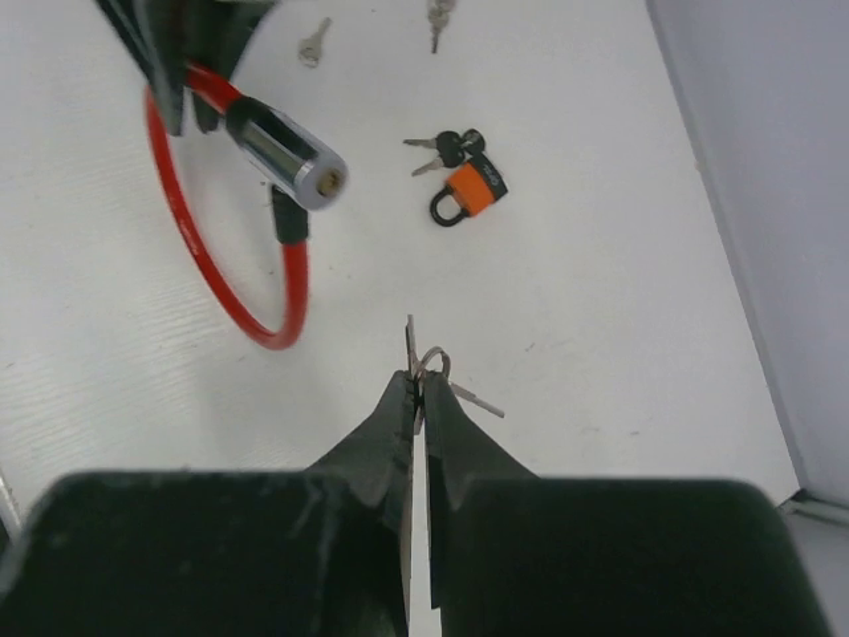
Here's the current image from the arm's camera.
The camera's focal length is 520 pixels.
Prompt: How long is it, the orange padlock at (475, 186)? Reply in plain English.
Response: Around 2.8 inches long.

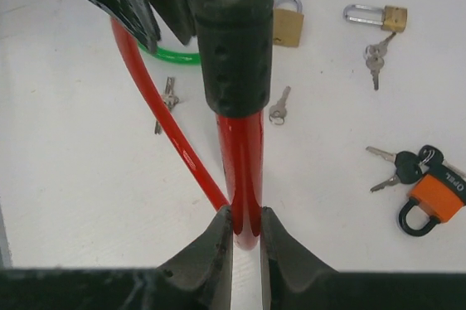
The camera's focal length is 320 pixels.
Prompt: How long is it, the small orange padlock at (442, 192)? Reply in plain English.
Response: Around 2.9 inches long.

